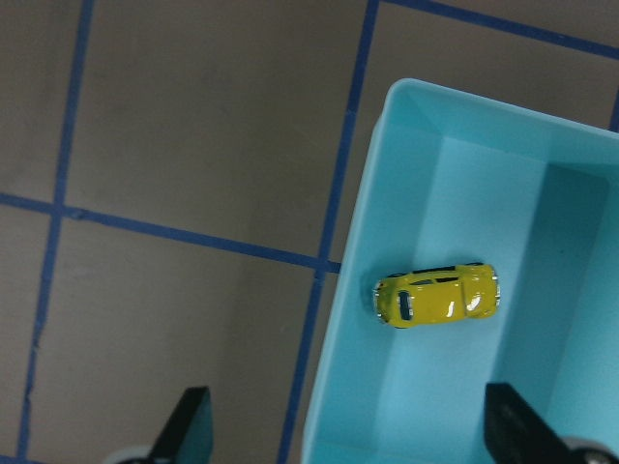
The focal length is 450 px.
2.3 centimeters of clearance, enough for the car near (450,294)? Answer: no
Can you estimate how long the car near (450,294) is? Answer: ~11.0 centimeters
